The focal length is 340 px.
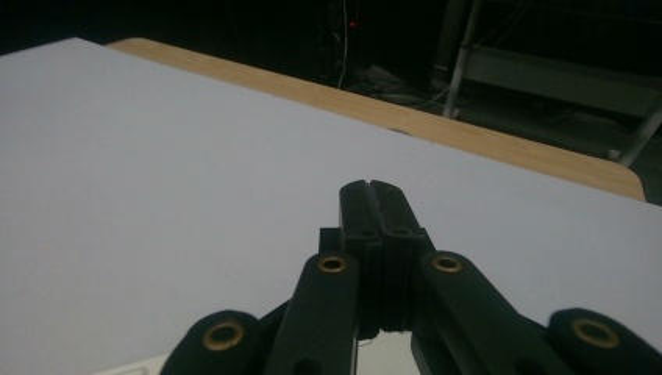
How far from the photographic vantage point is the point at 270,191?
28.4 cm

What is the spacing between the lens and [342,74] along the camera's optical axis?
1.982 metres

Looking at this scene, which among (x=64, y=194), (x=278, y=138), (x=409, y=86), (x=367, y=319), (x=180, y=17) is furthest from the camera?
(x=409, y=86)

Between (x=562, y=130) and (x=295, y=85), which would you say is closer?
(x=295, y=85)

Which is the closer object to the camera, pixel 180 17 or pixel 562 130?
pixel 180 17

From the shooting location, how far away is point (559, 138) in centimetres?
173.9

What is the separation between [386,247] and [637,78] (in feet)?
6.409

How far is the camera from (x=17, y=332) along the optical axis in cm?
18.6

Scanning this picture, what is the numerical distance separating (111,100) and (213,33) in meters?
1.096

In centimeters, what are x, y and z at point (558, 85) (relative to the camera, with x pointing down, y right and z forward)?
(-47.2, 105.1, 155.6)

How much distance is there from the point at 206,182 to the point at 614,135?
2224 millimetres

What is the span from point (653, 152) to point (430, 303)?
231.9 cm

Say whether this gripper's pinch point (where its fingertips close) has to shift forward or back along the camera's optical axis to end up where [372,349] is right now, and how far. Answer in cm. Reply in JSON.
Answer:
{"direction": "forward", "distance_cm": 5.2}

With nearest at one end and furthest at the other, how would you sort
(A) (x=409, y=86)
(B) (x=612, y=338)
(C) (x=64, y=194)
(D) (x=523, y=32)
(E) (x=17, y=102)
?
(B) (x=612, y=338) < (C) (x=64, y=194) < (E) (x=17, y=102) < (D) (x=523, y=32) < (A) (x=409, y=86)

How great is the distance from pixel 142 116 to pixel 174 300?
0.251 metres

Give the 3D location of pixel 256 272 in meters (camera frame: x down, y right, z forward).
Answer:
(0.056, -0.048, 0.222)

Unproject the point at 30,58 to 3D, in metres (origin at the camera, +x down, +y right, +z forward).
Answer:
(-0.185, -0.432, 0.486)

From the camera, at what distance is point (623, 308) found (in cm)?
21.2

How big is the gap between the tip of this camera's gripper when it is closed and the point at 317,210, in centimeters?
15.8

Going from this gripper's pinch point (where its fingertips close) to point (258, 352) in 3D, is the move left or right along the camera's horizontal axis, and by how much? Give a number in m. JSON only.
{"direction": "left", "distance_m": 0.021}

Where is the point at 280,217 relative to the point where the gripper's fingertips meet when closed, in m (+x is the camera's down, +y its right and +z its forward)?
(0.017, -0.047, 0.149)

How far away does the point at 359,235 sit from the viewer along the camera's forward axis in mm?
78

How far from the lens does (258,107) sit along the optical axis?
0.400 meters

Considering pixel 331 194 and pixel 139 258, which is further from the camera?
pixel 331 194

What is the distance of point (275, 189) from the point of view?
28.5 centimetres

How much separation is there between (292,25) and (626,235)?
1.535 metres

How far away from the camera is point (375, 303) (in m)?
0.079
